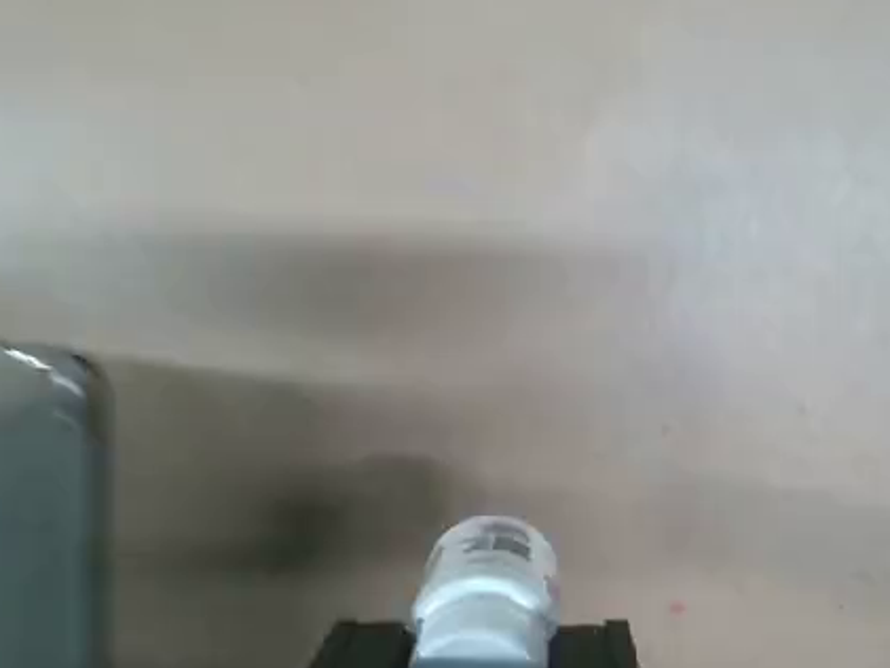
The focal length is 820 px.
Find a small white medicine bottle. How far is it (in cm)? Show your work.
Position in the image: (478, 618)
Endpoints: (415, 636), (546, 645)
Size in the image = √((546 − 415)² + (645 − 636)²) = 131 px
Physical size ≈ 2.1 cm
Distance from the camera = focal length × physical size ÷ size in the image = 820 × 2.1 ÷ 131 = 13.1 cm
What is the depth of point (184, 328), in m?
0.259
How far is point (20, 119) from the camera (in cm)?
24.8
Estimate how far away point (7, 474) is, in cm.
24.7
